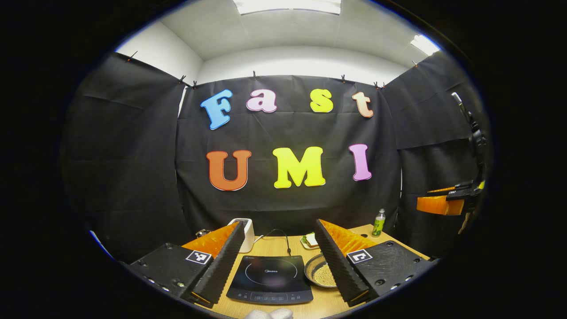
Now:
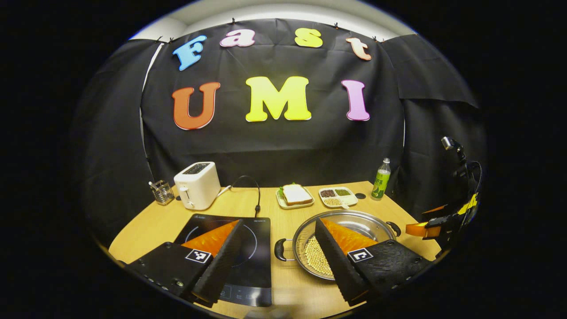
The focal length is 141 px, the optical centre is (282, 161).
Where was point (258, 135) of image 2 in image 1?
[283, 198]
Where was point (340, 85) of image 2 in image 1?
[348, 151]
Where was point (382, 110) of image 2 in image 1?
[382, 165]
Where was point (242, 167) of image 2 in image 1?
[271, 222]
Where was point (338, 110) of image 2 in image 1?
[346, 174]
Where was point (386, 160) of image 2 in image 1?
[381, 210]
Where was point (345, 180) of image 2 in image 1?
[352, 225]
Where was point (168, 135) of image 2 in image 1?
[203, 191]
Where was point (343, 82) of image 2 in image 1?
[350, 148]
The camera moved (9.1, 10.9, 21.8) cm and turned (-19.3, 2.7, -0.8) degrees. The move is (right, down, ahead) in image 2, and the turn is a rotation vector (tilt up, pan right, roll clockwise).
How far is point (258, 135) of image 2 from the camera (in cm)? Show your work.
Match in image 1: (283, 198)
Lens distortion: too large to triangulate
Depth ≈ 69.3 cm
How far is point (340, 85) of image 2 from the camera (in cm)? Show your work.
Match in image 1: (348, 151)
Lens distortion: too large to triangulate
Depth ≈ 65.2 cm
